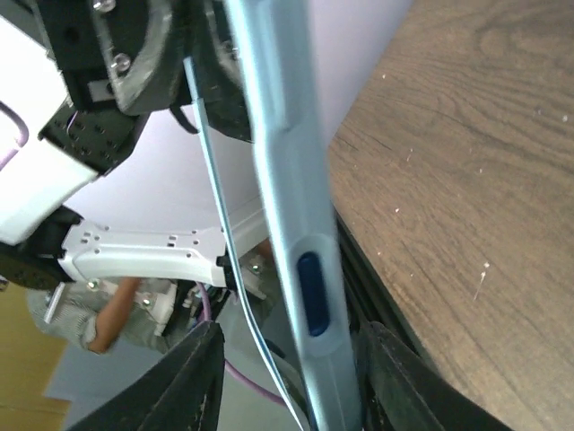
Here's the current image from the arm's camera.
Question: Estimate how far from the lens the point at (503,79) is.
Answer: In camera coordinates, the point at (503,79) has a depth of 338 mm.

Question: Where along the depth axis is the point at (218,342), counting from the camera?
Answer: Looking through the camera, the point at (218,342) is about 84 mm away.

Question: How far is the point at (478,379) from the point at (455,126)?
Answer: The 3D distance between the point at (478,379) and the point at (455,126) comes to 251 mm.

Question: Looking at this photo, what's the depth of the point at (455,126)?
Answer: From the look of it, the point at (455,126) is 376 mm from the camera.

